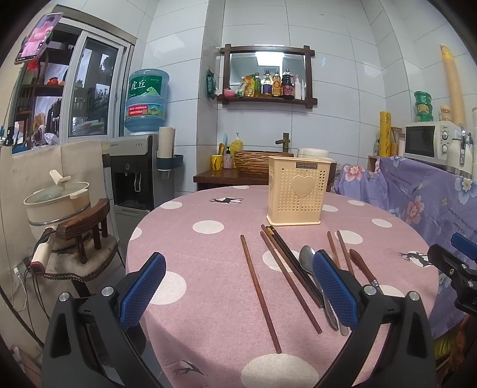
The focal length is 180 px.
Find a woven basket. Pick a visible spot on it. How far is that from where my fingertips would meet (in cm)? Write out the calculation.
Where the fingertips would meet: pixel (238, 248), depth ~ 13.1 cm
Woven basket: pixel (250, 162), depth ~ 101.7 cm
Forward = object depth - fingertip depth = 101.7 - 13.1 = 88.6 cm
Right of the fingertips ~ 6.7 cm
Down from the fingertips ~ -24.9 cm
Total distance = sqrt(forward**2 + right**2 + down**2) = sqrt(88.6**2 + 6.7**2 + (-24.9)**2) = 92.3 cm
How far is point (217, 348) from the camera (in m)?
0.133
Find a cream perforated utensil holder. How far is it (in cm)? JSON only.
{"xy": [297, 181], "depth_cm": 38.5}
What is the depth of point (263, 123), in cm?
132.4
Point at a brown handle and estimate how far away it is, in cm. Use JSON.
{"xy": [357, 259], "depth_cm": 25.7}
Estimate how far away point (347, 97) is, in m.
1.122
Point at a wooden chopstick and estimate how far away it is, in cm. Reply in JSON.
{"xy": [242, 237], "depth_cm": 35.3}
